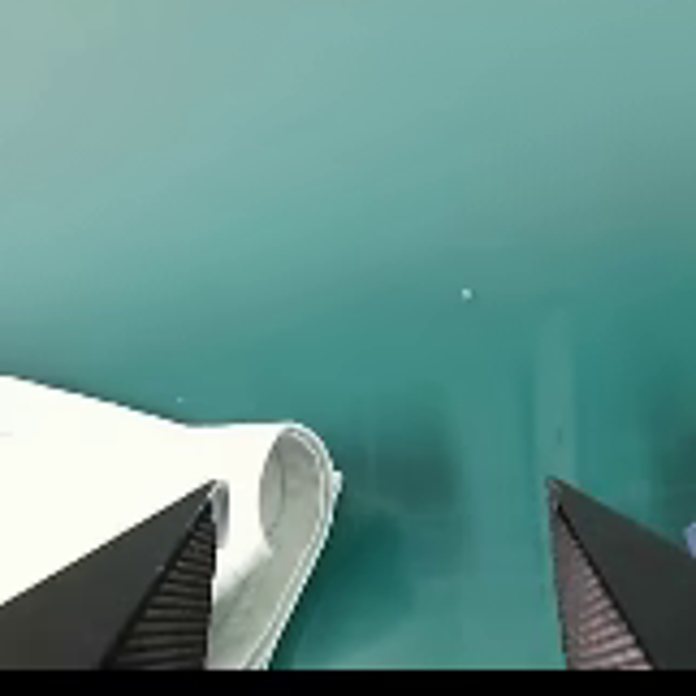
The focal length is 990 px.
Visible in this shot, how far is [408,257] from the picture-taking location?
44.7 cm

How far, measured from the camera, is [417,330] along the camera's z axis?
432mm

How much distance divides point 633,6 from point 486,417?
0.670 feet

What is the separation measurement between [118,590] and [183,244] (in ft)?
1.23

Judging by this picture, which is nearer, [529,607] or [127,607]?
[127,607]

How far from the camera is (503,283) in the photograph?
0.43m

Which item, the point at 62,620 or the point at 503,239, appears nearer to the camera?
the point at 62,620

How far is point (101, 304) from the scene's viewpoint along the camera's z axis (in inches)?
19.16

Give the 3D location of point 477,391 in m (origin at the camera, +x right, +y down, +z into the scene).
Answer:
(0.054, 0.018, 0.414)

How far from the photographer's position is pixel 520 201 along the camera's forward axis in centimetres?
44.0

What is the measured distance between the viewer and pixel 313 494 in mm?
395

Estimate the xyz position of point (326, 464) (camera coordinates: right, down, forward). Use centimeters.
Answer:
(-0.9, 4.7, 39.7)

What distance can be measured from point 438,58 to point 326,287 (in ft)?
0.41

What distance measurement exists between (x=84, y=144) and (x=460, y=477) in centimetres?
27.5

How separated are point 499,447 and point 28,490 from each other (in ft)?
0.71

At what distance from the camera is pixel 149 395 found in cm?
46.1

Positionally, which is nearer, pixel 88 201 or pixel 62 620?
pixel 62 620

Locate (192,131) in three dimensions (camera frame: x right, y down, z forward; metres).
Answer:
(-0.080, -0.111, 0.508)

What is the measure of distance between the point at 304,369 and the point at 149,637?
12.33 inches

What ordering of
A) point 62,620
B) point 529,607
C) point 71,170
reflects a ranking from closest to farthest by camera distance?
point 62,620
point 529,607
point 71,170

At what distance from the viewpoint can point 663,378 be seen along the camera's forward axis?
0.39 metres

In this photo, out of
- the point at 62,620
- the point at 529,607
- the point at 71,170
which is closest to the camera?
the point at 62,620

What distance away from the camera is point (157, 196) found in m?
0.50
